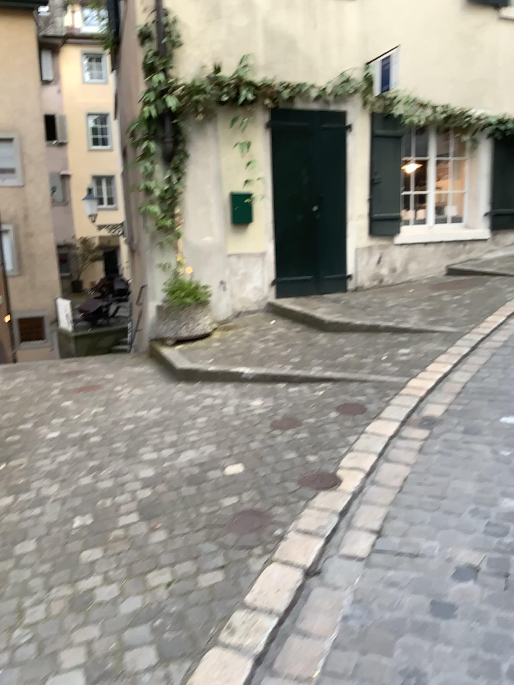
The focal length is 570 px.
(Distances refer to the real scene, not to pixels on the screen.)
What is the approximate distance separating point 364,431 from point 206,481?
39.9 inches

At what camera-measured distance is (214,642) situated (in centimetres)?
183

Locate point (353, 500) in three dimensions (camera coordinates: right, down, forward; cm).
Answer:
(44, 74, 266)

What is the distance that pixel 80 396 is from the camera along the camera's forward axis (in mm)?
4852

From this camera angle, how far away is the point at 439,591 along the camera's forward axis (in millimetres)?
2014

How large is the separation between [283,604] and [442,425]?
1.77 metres

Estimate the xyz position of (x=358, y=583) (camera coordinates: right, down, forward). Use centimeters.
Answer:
(37, 89, 210)

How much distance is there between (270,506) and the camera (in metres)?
2.59

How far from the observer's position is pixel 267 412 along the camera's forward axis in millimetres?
3854

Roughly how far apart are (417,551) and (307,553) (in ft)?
1.41

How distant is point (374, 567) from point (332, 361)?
272 centimetres

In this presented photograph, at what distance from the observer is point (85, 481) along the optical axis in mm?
3049

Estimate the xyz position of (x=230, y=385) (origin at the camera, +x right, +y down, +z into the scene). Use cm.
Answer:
(-23, 36, 466)

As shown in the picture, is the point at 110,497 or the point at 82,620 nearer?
the point at 82,620

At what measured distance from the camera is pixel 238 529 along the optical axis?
2.43 metres

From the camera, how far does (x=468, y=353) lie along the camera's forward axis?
15.1 ft

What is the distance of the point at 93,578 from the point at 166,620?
42cm

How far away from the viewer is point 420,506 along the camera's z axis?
2.57m

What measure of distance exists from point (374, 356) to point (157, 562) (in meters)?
2.94
